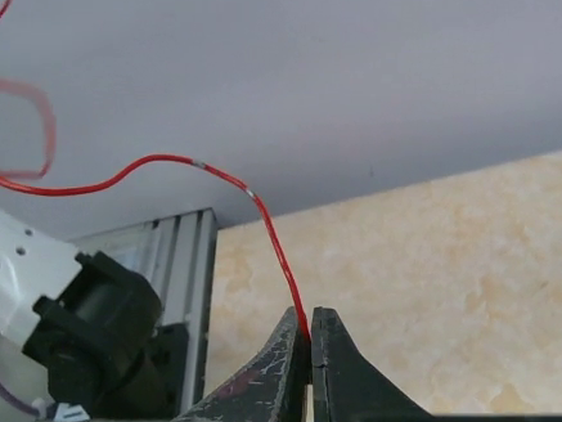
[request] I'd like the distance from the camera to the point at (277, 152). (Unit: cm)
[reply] 69
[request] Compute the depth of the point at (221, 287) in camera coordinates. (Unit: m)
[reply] 0.60
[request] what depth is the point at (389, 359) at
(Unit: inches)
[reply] 18
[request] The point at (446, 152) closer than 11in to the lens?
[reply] No.
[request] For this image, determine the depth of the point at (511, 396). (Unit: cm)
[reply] 40
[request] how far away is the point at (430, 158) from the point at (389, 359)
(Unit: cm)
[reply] 32
